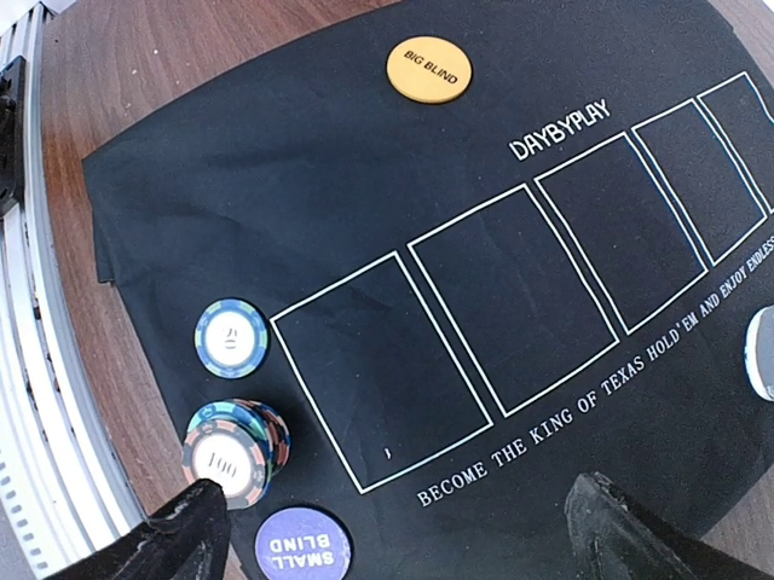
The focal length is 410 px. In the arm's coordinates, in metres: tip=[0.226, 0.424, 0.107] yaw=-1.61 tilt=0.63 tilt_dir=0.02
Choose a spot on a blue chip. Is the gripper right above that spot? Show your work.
Blue chip: pixel (232, 335)
Where the gripper would land: (406, 447)
Gap right in the picture ≈ -0.084 m
Gap up in the picture ≈ 0.054 m
Picture right, in the arm's axes = (cos(yaw), sin(yaw)) = (cos(-1.61), sin(-1.61)) = (-0.039, -0.999)
Picture up, in the arm's axes = (-sin(yaw), cos(yaw)) = (0.999, -0.039)
Move = gap right · picture right + gap up · picture up = -0.084 · (-0.039, -0.999) + 0.054 · (0.999, -0.039) = (0.057, 0.082) m
Goal = tip + move = (0.226, 0.424) + (0.057, 0.082) = (0.283, 0.506) m
Distance to move = √(0.057² + 0.082²) = 0.100 m
Lined up (within 0.02 m)? 0.100 ≥ 0.02, so no
